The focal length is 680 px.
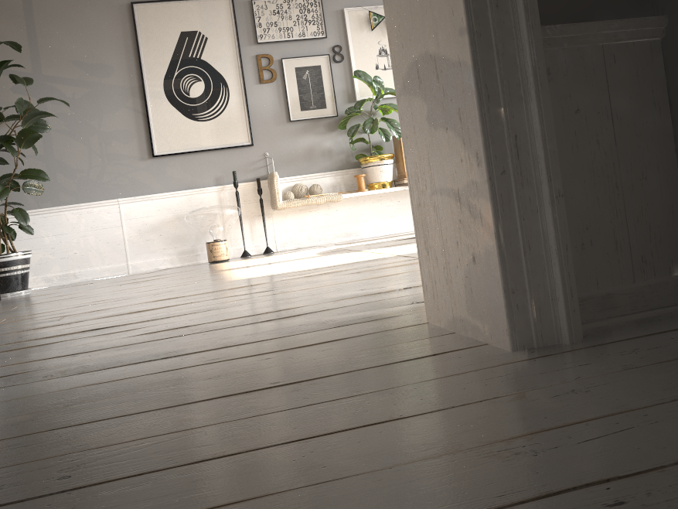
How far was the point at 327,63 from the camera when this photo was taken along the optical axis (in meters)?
5.65

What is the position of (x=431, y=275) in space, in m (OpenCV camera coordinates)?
(0.22, 0.05, 1.60)

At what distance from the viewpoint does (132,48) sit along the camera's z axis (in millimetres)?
5292

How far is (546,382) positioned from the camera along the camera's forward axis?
3.51ft

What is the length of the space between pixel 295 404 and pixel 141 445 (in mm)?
251

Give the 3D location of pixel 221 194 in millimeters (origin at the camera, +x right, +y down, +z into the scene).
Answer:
(-953, -486, 5506)

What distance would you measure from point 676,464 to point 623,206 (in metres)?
0.74

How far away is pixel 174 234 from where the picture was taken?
5.43 m

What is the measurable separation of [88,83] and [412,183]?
434 cm

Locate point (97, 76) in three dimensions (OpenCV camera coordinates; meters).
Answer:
(-1.89, -1.39, 5.23)

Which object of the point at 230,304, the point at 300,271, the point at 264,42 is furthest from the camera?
the point at 264,42

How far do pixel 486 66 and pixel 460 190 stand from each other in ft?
0.83

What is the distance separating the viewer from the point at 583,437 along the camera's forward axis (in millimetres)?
828

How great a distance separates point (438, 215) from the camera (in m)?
1.50

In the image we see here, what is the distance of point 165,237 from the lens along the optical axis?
5.41m

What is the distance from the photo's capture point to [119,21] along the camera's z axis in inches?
207

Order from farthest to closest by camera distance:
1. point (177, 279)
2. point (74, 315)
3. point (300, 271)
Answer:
point (177, 279), point (300, 271), point (74, 315)

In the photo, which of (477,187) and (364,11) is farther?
(364,11)

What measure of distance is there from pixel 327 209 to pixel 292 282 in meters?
2.74

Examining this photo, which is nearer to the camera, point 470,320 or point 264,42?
point 470,320

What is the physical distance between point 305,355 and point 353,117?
447 cm

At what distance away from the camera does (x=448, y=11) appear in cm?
129

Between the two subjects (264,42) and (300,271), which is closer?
(300,271)
